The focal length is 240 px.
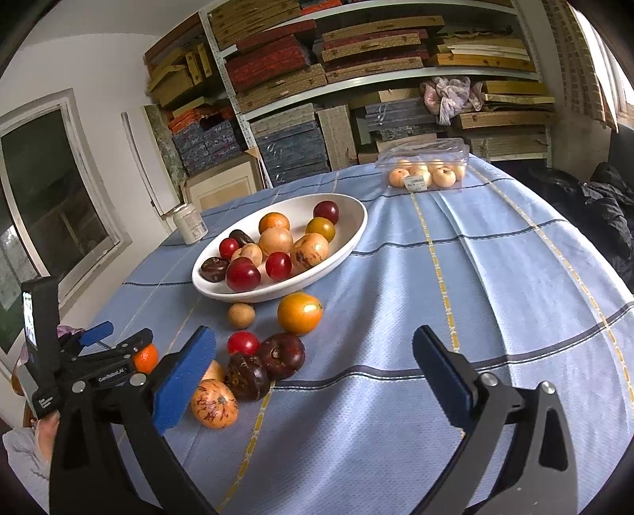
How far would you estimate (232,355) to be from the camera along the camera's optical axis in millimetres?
173

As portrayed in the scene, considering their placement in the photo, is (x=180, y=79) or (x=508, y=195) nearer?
(x=508, y=195)

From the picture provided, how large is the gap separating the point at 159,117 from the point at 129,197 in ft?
2.137

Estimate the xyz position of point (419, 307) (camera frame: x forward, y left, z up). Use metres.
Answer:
(0.197, -0.094, -0.041)

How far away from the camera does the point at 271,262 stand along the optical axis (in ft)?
0.873

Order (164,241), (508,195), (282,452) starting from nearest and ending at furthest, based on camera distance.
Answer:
(282,452), (508,195), (164,241)

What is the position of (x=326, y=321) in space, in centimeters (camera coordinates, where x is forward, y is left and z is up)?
(22.0, -1.2, -5.5)

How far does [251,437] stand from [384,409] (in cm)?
9.8

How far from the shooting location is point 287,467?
0.383ft

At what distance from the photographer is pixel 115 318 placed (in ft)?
1.132

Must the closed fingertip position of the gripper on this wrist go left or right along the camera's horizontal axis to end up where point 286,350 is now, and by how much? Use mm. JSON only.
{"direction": "left", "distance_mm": 22}

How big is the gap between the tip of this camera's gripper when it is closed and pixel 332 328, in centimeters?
8.6

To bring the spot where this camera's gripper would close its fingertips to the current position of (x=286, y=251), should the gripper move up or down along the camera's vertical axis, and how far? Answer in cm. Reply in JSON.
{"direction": "up", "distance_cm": 4.8}

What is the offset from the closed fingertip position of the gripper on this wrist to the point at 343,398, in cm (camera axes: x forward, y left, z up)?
(1.0, -1.9, -5.3)

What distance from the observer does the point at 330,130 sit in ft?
4.004

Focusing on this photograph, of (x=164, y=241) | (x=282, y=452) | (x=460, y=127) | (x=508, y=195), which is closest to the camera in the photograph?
(x=282, y=452)

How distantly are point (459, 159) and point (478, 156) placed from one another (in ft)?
3.254

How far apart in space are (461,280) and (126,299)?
564mm

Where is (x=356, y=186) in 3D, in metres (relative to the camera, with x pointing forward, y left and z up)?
(0.489, -0.091, 0.156)

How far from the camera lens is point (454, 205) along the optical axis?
314 millimetres

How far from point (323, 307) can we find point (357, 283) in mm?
43

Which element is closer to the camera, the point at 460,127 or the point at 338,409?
the point at 338,409

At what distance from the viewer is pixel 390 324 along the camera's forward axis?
0.192m

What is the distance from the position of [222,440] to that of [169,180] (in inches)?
68.60

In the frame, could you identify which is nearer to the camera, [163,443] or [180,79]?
[163,443]

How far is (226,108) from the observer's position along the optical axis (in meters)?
1.371

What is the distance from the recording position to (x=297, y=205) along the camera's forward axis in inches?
16.47
